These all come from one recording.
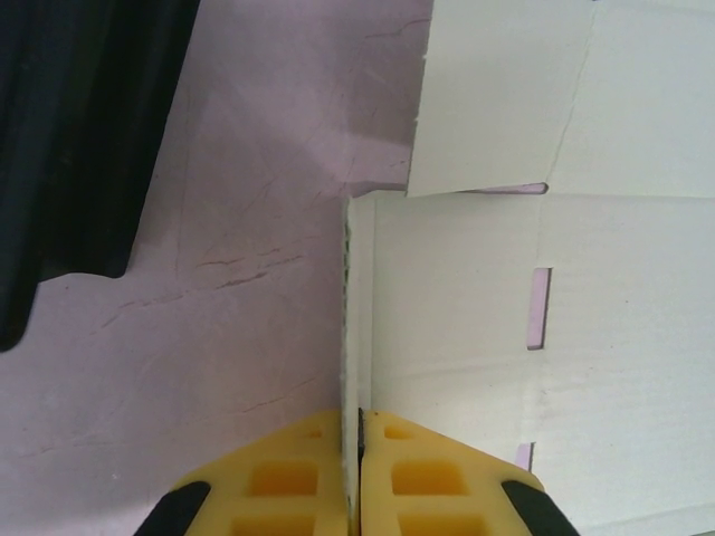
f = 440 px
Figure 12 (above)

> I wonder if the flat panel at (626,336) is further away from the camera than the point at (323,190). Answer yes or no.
yes
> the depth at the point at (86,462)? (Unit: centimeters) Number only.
8.7
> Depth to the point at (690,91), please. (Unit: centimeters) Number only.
10.1
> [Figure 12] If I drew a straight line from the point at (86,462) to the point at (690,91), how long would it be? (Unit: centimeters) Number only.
15.5
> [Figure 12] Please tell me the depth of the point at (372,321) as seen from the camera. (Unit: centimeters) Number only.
9.4
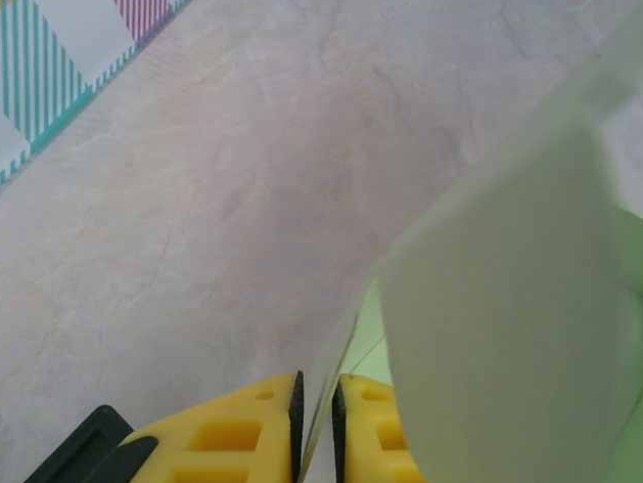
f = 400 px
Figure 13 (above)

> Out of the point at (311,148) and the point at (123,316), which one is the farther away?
point at (311,148)
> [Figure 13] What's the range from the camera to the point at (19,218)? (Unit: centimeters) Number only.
27.9
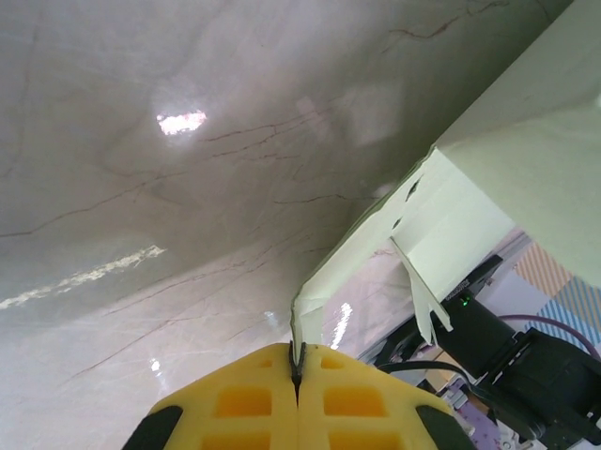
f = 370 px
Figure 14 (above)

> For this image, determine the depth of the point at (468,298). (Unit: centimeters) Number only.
37.7
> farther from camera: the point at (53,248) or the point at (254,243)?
point at (254,243)
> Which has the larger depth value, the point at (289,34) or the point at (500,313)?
point at (500,313)
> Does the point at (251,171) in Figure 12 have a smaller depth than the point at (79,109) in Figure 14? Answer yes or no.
no
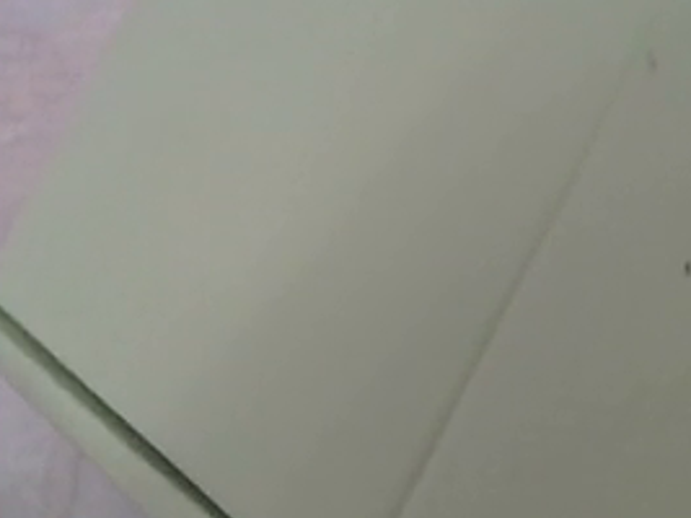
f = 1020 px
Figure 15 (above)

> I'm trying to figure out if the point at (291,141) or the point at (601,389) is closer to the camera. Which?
point at (601,389)
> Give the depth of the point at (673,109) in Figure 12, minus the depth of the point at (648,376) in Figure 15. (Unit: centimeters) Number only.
2.9
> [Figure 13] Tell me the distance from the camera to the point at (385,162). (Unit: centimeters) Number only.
27.8
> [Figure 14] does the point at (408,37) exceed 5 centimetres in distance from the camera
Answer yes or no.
yes
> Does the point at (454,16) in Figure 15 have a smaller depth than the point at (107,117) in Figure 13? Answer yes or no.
yes
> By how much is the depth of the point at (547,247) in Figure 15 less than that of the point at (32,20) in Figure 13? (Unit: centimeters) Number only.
25.2
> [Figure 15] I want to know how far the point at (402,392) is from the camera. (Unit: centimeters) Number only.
8.8
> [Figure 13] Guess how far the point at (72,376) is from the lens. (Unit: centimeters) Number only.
20.4
